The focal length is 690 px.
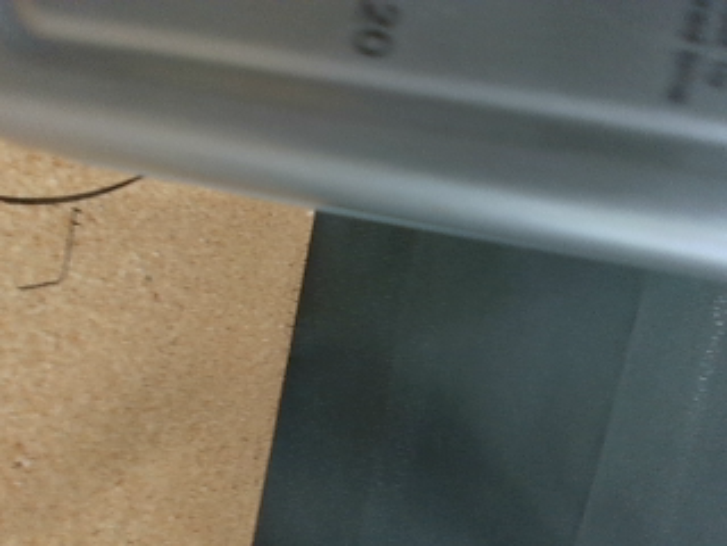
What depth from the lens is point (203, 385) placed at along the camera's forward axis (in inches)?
12.68

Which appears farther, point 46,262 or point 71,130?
point 46,262

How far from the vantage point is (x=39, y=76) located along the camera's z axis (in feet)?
0.199

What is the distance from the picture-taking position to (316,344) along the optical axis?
43.3 cm

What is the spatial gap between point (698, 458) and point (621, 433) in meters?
0.042

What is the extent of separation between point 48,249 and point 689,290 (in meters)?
0.317

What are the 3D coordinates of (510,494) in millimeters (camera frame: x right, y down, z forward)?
(81, 134, 416)

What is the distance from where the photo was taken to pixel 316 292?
429 mm

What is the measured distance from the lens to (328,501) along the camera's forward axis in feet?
1.461

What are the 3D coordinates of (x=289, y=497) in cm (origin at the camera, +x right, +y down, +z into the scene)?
(-5.5, 14.6, 45.1)

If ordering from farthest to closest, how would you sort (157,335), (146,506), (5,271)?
(146,506) → (157,335) → (5,271)

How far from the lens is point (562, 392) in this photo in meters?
0.399

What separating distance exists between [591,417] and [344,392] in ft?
0.483

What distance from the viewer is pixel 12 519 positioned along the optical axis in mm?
210

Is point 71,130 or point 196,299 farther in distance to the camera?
point 196,299

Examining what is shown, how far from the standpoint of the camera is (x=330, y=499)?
0.445 m

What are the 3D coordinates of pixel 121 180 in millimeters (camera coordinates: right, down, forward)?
(-81, -29, 224)

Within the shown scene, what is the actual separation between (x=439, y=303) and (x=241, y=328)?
0.121m

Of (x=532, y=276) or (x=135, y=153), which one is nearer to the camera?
(x=135, y=153)

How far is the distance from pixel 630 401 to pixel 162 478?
25.1 cm

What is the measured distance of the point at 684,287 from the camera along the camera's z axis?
1.237 ft

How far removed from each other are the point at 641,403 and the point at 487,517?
0.115 meters

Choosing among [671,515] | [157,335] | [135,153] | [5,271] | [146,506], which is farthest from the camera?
[671,515]
